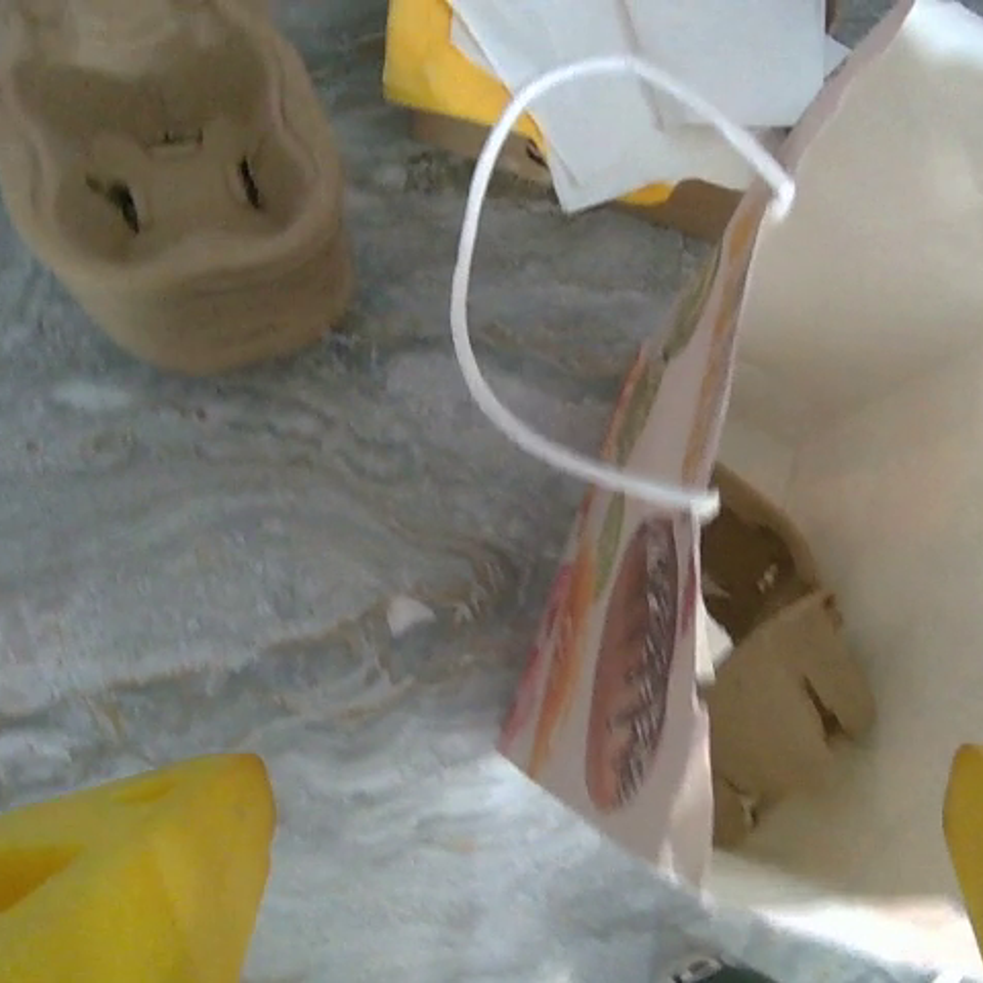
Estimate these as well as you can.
Prompt: If someone blew on the brown pulp cup carrier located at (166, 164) from the side facing the middle of the photo, which way would it drift in the image, left or right?
Response: left

Prompt: To drop the brown pulp cup carrier out of the shot soonest, which way should the camera pan, left or right?
Response: right

Prompt: Is a leftward sweep from the image centre the one that risks meeting the paper bag located at (977, 343)?
Response: no

Prompt: If you pull the paper bag located at (977, 343) toward the centre of the photo, on which side of it are you, right or left?
Response: left

